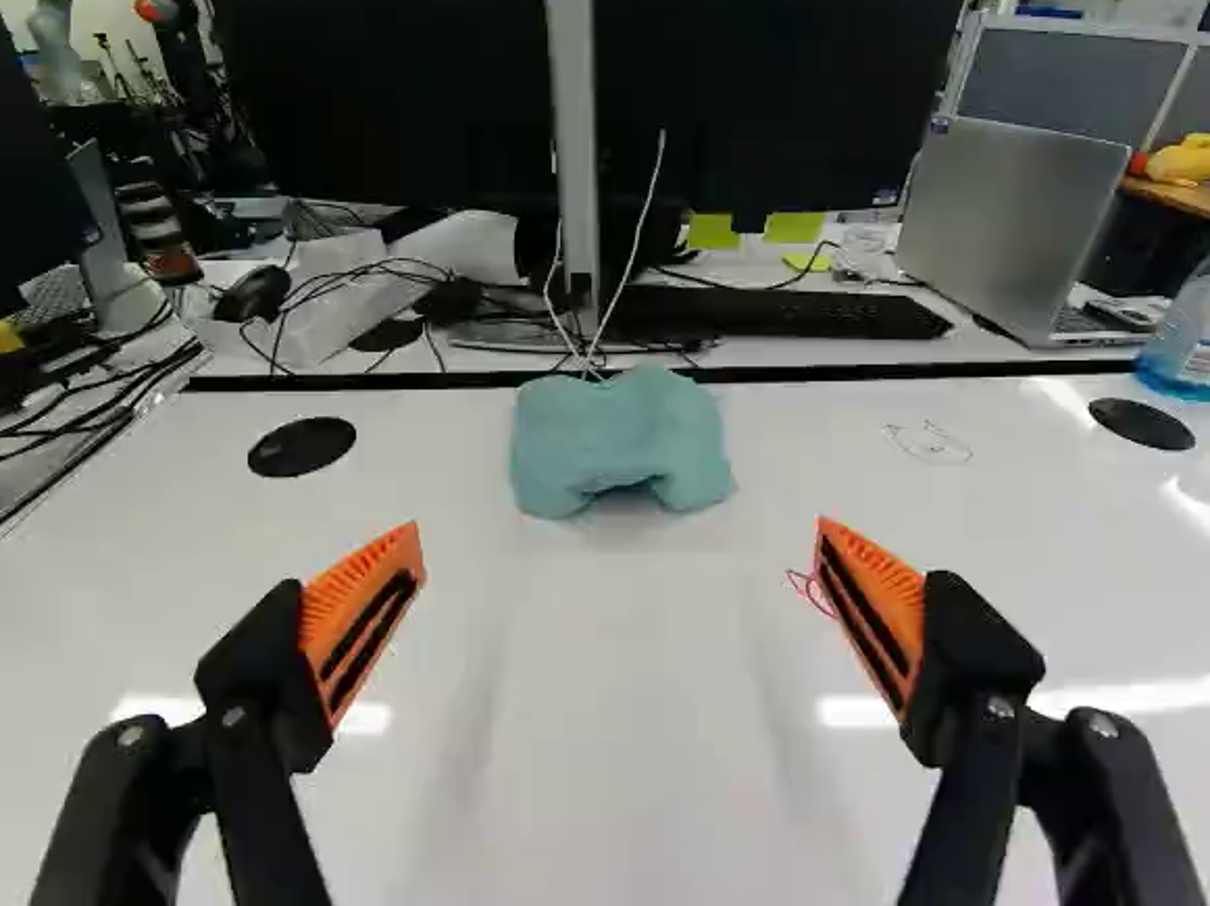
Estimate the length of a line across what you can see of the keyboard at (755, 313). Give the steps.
True size ≈ 41.6 cm
Opposite edges: (615, 313), (934, 313)
Size in pixels = 934 − 615 = 319 px
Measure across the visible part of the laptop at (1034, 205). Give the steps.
True size ≈ 23.9 cm
Opposite edges: (1015, 338), (1046, 130)
Size in pixels = √((1046 − 1015)² + (338 − 130)²) = 210 px
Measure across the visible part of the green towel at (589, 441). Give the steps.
True size ≈ 18.4 cm
Opposite edges: (513, 446), (721, 434)
Size in pixels = √((721 − 513)² + (446 − 434)²) = 208 px
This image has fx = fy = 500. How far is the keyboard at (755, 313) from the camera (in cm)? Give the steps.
Distance from the camera = focal length × true size ÷ size in pixels = 500 × 41.6 ÷ 319 = 65.2 cm
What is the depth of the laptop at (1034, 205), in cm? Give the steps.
Distance from the camera = focal length × true size ÷ size in pixels = 500 × 23.9 ÷ 210 = 56.9 cm
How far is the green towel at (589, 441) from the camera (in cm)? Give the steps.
Distance from the camera = focal length × true size ÷ size in pixels = 500 × 18.4 ÷ 208 = 44.2 cm
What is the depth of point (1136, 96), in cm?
174.1
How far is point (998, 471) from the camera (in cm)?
44.0
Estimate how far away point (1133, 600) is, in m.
0.332
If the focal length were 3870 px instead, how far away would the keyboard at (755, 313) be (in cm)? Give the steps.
Distance from the camera = focal length × true size ÷ size in pixels = 3870 × 41.6 ÷ 319 = 504.7 cm
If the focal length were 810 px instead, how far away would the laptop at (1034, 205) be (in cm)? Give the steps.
Distance from the camera = focal length × true size ÷ size in pixels = 810 × 23.9 ÷ 210 = 92.2 cm
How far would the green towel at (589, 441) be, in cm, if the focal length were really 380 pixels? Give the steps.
Distance from the camera = focal length × true size ÷ size in pixels = 380 × 18.4 ÷ 208 = 33.6 cm
